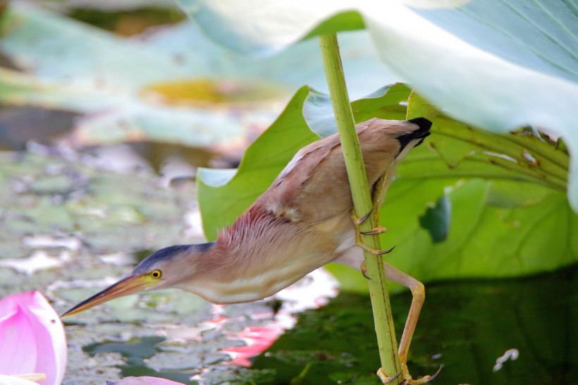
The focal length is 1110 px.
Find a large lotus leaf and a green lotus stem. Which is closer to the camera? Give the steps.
Large lotus leaf: at (430, 192), depth ≈ 94.7 cm
Green lotus stem: at (361, 204), depth ≈ 64.6 cm
Compare the depths: 64.6 < 94.7
Answer: green lotus stem
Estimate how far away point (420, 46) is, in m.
0.558
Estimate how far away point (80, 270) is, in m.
1.042
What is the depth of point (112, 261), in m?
1.070
